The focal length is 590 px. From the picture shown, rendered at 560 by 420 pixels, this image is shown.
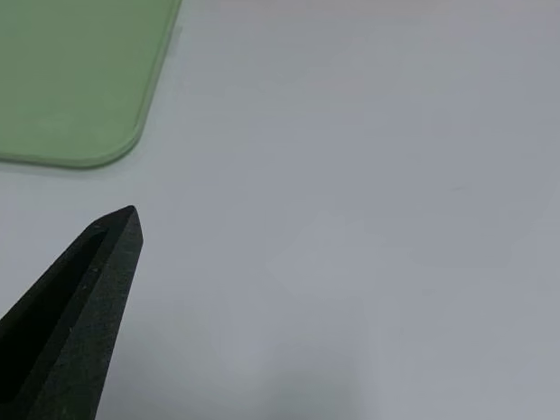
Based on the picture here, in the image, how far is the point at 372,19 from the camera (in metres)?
0.451

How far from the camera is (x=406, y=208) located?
1.161ft

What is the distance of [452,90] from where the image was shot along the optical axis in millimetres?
413

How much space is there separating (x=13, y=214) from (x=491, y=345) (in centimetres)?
27.5

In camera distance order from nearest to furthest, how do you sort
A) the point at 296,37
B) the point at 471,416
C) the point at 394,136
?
the point at 471,416 → the point at 394,136 → the point at 296,37

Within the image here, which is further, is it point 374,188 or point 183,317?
point 374,188

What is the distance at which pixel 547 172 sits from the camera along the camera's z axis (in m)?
0.375

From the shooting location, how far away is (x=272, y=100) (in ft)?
1.306

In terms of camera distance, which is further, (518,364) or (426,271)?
(426,271)

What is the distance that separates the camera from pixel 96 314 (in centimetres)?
9.6

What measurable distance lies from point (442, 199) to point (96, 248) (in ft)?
0.941

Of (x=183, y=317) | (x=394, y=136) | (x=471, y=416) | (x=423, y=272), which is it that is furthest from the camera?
(x=394, y=136)

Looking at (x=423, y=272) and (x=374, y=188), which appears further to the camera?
(x=374, y=188)

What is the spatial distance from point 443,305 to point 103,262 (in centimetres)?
25.2

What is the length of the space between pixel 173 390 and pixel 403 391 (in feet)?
0.376

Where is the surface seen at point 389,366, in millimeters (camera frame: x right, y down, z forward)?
(57, 81, 296)

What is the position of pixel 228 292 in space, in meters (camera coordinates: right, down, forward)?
(-0.027, 0.045, 0.317)

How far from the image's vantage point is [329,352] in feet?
0.982

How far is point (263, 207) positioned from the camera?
1.145ft

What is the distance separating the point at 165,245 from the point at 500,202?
205 mm

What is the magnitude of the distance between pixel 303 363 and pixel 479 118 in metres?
0.214

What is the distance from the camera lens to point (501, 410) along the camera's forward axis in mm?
285

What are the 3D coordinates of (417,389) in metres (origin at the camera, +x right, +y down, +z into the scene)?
(0.070, 0.092, 0.290)
